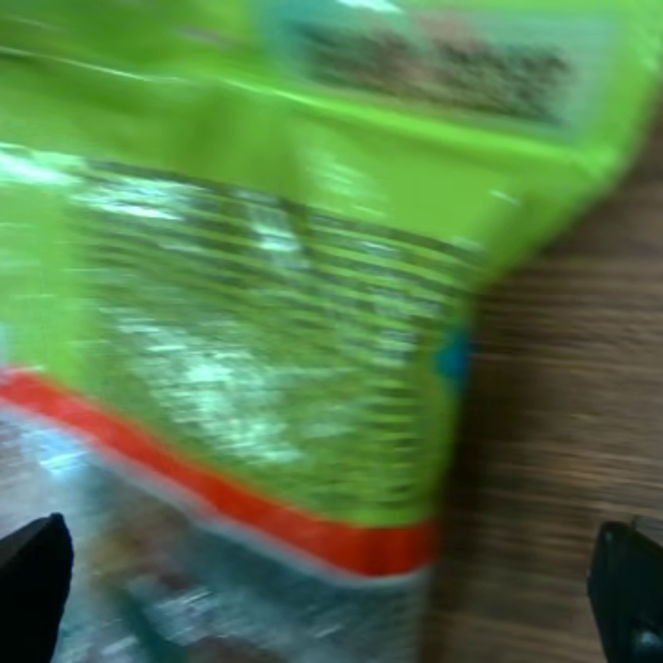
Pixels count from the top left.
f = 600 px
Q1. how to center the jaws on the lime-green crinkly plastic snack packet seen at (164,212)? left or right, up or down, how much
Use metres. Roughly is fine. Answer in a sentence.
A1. Relative to where the gripper currently aims, the lime-green crinkly plastic snack packet seen at (164,212) lies 0.02 meters left and 0.05 meters up.

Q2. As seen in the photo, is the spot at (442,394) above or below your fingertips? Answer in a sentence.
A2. The spot at (442,394) appears above the fingertips in the photo.

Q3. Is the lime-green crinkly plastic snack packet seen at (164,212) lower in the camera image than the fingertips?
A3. No.

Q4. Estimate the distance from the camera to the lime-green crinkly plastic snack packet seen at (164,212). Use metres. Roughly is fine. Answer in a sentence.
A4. The depth of the lime-green crinkly plastic snack packet seen at (164,212) is 0.09 meters.

